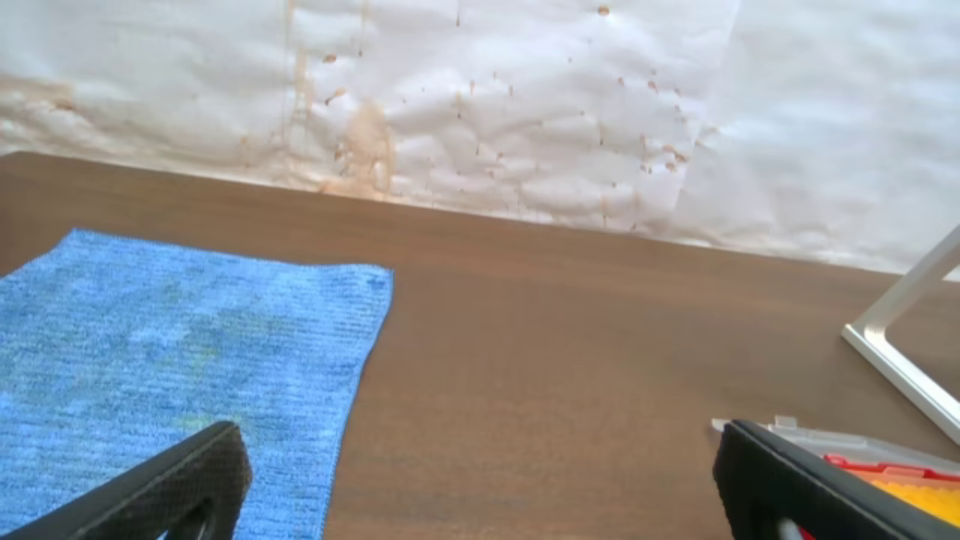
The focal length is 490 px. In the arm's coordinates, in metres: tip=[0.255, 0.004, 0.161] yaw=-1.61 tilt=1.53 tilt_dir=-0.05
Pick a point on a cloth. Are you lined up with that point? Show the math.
Cloth: pixel (168, 338)
Where the gripper would land if it went straight down: below the image
Gap right in the image ≈ -0.209 m
Gap up in the image ≈ 0.203 m
Image right, in the arm's axes = (cos(yaw), sin(yaw)) = (cos(-1.61), sin(-1.61)) = (-0.039, -0.999)
Image up, in the arm's axes = (-sin(yaw), cos(yaw)) = (0.999, -0.039)
Move = gap right × image right + gap up × image up = -0.209 × (-0.039, -0.999) + 0.203 × (0.999, -0.039) = (0.211, 0.201) m
Goal = tip + move = (0.255, 0.004) + (0.211, 0.201) = (0.466, 0.205) m
Distance to move = √(0.211² + 0.201²) = 0.291 m
Lined up (within 0.02 m)? 0.291 ≥ 0.02, so no
